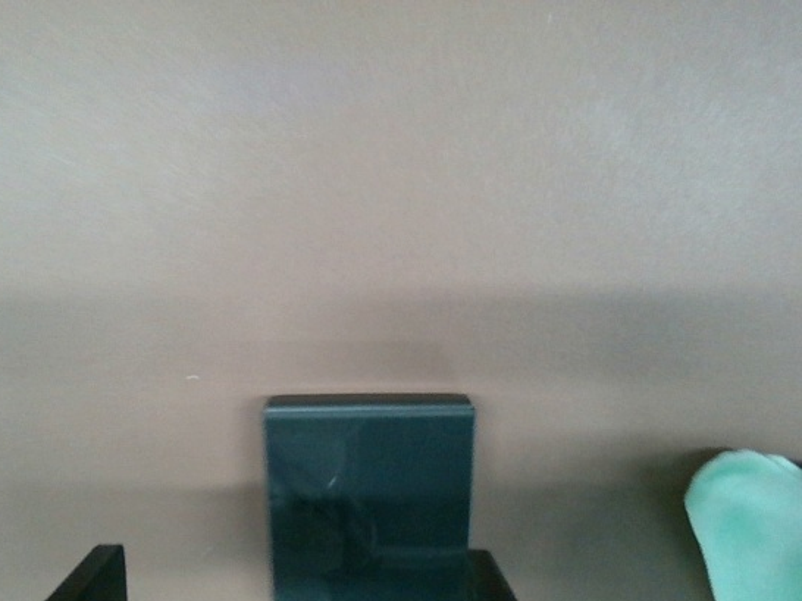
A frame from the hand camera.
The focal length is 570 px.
From fingertips to the black phone at 370,498, what's the distance?
Options: 1.8 inches | 1.1 inches
1.8 inches
